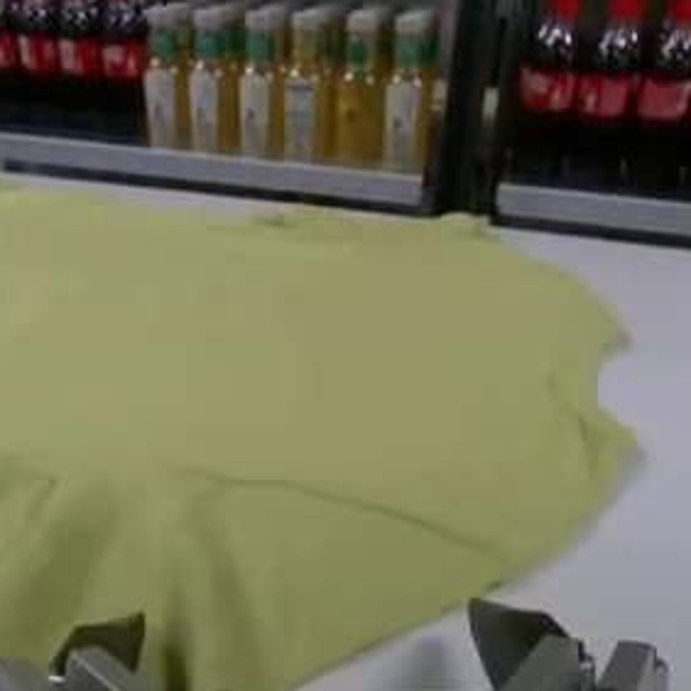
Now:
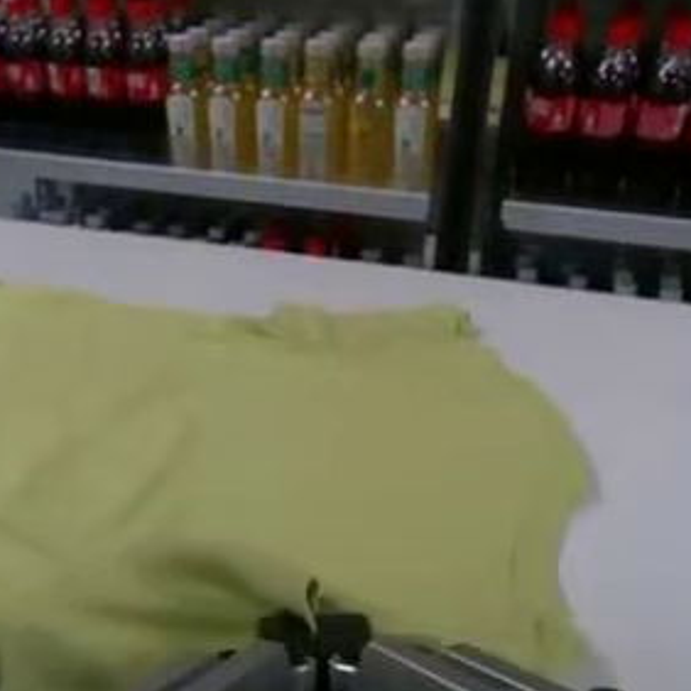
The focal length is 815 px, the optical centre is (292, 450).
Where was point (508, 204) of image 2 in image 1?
[504, 188]
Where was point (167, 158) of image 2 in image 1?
[144, 138]
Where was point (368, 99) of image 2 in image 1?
[358, 76]
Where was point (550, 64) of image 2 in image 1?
[548, 40]
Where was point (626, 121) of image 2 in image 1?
[628, 99]
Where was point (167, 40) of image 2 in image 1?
[147, 14]
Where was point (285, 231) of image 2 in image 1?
hidden
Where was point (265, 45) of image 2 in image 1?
[250, 18]
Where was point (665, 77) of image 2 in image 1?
[669, 53]
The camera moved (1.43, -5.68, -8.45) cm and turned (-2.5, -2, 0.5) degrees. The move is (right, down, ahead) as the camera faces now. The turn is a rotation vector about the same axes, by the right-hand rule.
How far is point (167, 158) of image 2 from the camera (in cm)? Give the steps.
Match in image 1: (144, 138)
Lens distortion: small
With the camera's turn undone = (144, 138) rotated by (2.5, 2, -0.5) degrees = (168, 100)
Parallax in y = 100 − 158 = -58 px
Pixels from centre = 100 − 450 = -350 px
Depth = (focal length × move down − pixels from centre × move ahead) ÷ parallax = (815 × (-5.68) − (-350) × (-8.45)) ÷ (-58) = (-4629.2 − 2957.5) ÷ (-58) = -7586.7 ÷ (-58) = 130.8 cm
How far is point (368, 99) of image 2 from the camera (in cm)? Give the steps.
Match in image 1: (358, 76)
Lens distortion: small
With the camera's turn undone = (358, 76) rotated by (2.5, 2, -0.5) degrees = (385, 30)
Parallax in y = 30 − 99 = -69 px
Pixels from centre = 30 − 450 = -420 px
Depth = (focal length × move down − pixels from centre × move ahead) ÷ parallax = (815 × (-5.68) − (-420) × (-8.45)) ÷ (-69) = (-4629.2 − 3549) ÷ (-69) = -8178.2 ÷ (-69) = 118.5 cm
